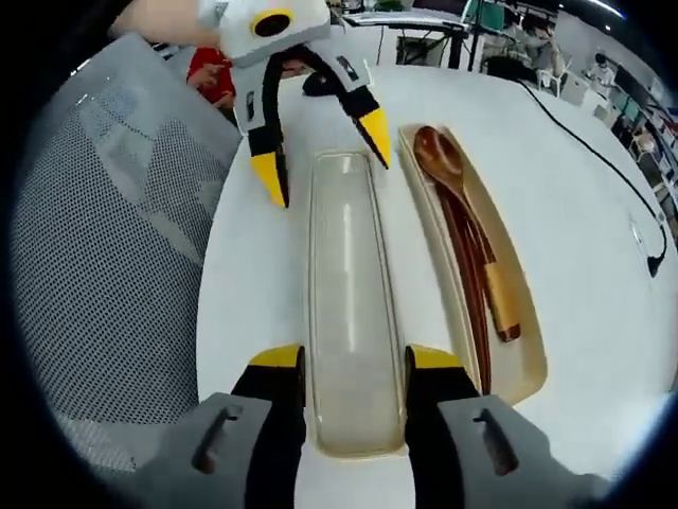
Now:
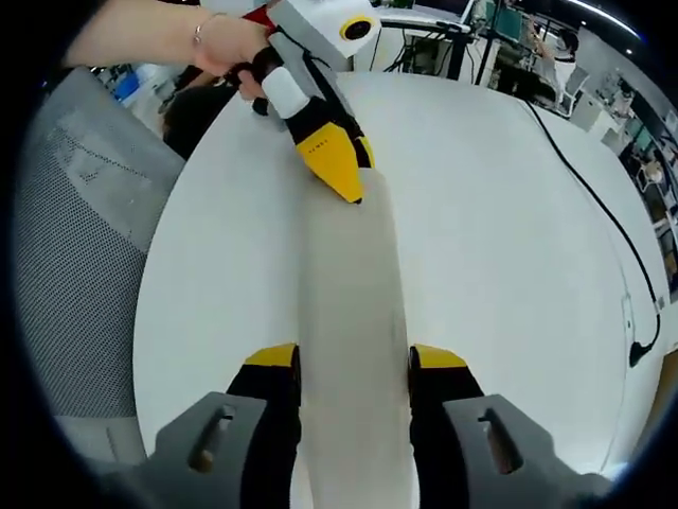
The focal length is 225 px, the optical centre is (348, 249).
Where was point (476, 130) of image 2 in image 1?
[489, 104]
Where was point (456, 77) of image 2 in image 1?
[456, 67]
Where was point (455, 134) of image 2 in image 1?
[475, 106]
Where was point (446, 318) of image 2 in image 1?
[513, 212]
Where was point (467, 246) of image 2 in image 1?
[509, 171]
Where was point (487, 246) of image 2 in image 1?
[521, 171]
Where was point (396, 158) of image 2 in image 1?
[442, 120]
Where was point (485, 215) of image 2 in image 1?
[513, 154]
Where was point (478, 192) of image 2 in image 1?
[504, 141]
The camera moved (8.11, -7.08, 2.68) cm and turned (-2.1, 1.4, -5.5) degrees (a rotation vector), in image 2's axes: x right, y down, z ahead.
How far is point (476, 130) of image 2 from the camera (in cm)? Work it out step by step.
Match in image 1: (489, 104)
Lens distortion: too large to triangulate
Depth by eye ≈ 22.6 cm
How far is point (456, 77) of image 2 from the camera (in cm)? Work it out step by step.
Match in image 1: (456, 67)
Lens distortion: too large to triangulate
Depth by eye ≈ 45.4 cm
